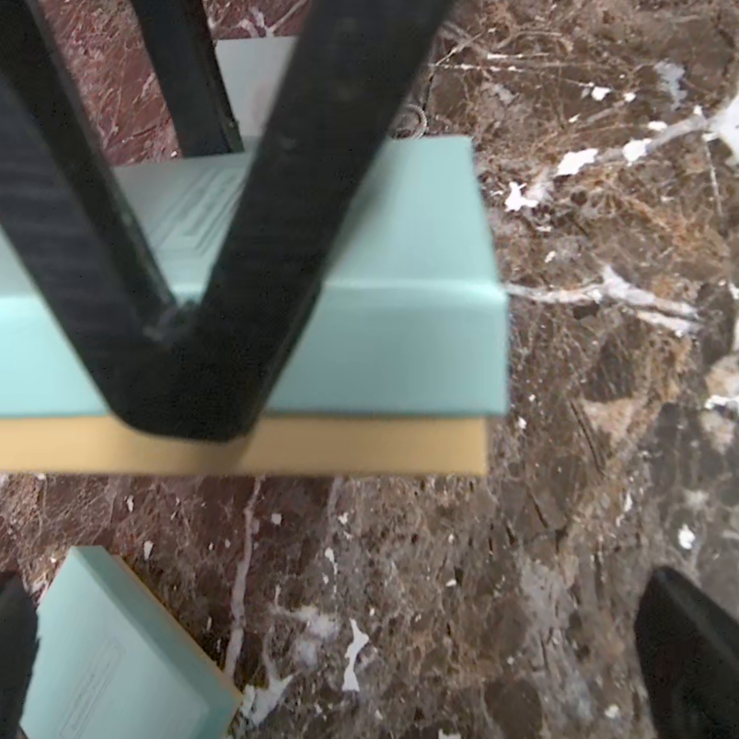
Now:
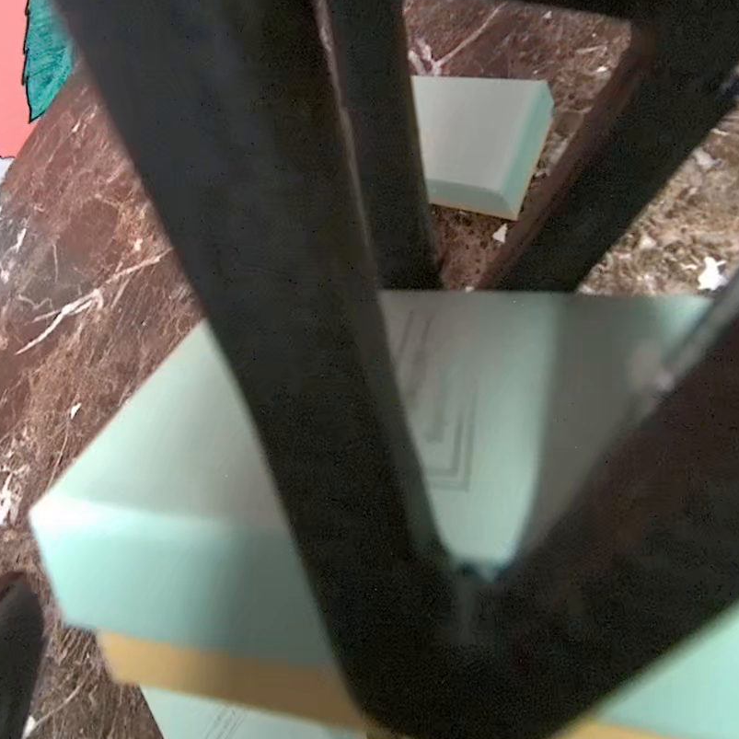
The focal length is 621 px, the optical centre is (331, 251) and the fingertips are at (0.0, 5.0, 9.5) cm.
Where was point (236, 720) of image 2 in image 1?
[97, 692]
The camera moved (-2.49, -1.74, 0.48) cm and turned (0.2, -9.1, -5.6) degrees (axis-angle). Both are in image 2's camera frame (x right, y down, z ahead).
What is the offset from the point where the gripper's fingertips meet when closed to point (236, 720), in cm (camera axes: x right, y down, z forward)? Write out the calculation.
Match in image 1: (97, 692)
Lens distortion: small
Corrected for the turn = (97, 692) rotated by (-0.2, 9.1, 5.6) degrees = (164, 654)
Disparity in x = 164 − 236 = -72 px
Pixels from centre = 164 − 331 = -167 px
Depth = (focal length × move right − pixels from centre × move ahead) ÷ disparity = (621 × (-2.49) − (-167) × 0.48) ÷ (-72) = (-1546.29 − (-80.16)) ÷ (-72) = -1466.13 ÷ (-72) = 20.4 cm
Right of the camera ≈ -3.1 cm
Down from the camera ≈ 14.5 cm
Offset = (right, down, depth) − fingertips = (-3.1, 14.5, 20.4) − (0.0, 5.0, 9.5) = (-3.1, 9.5, 10.9) cm
Between the fingers? no
